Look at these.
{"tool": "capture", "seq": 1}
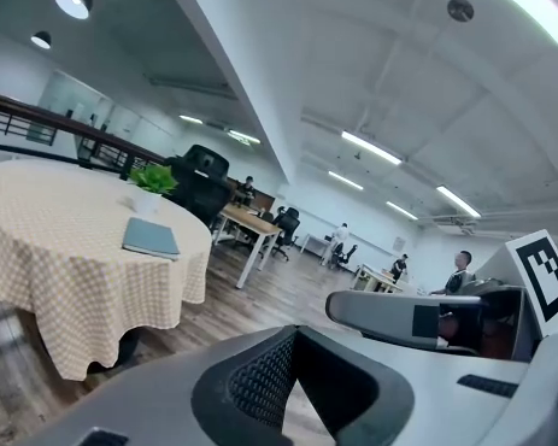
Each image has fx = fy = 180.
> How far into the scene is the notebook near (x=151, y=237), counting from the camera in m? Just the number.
0.50
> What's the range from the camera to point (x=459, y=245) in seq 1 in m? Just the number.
3.88
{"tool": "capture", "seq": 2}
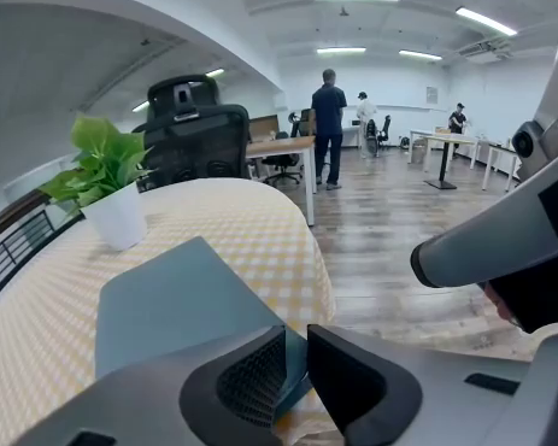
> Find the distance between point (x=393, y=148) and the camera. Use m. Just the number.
4.55
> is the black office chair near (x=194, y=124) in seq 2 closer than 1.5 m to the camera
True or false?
True
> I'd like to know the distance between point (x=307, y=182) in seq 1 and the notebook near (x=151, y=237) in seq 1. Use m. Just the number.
5.66
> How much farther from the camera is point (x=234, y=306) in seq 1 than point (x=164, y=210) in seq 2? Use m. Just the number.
1.23
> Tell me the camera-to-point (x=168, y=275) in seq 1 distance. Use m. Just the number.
0.44
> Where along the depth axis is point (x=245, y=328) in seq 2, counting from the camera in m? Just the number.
0.13
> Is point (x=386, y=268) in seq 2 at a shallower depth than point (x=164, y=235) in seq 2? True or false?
False
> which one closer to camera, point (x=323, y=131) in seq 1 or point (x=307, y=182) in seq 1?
point (x=323, y=131) in seq 1
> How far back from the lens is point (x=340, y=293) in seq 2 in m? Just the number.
1.00
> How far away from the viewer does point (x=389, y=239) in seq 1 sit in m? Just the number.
5.43
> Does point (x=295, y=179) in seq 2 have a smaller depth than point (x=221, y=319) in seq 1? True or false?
False
